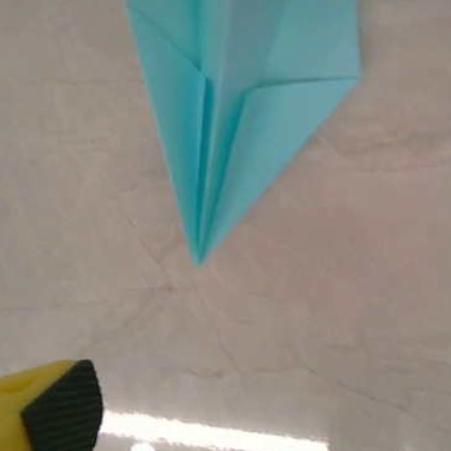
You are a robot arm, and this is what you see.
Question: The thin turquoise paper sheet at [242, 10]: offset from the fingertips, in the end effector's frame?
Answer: 2.6 centimetres left, 4.9 centimetres up, 19.0 centimetres forward

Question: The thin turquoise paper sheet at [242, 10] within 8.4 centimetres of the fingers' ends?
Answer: no

